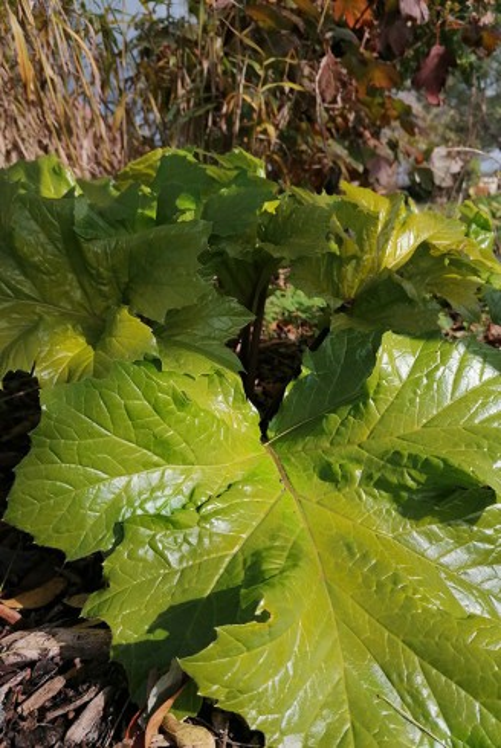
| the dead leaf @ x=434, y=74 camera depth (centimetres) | 182.6 |
